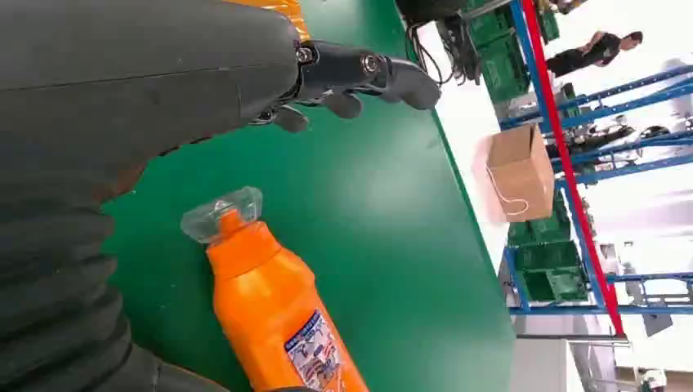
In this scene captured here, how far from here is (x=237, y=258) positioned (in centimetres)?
26.2

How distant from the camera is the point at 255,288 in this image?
260mm

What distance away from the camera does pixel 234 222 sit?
0.874 ft
